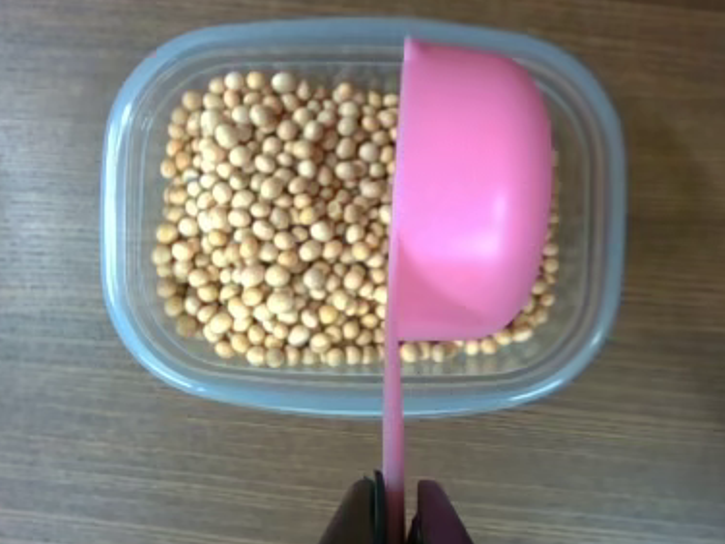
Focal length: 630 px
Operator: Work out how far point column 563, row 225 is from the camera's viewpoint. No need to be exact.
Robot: 21cm.
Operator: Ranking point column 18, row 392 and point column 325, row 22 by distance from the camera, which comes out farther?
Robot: Point column 18, row 392.
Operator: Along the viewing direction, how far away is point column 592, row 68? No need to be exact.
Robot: 26cm.
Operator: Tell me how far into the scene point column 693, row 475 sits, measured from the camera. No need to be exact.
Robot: 26cm.
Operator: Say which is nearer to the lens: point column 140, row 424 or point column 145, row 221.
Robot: Point column 145, row 221.
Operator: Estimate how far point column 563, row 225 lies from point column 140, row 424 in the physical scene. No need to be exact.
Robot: 19cm.
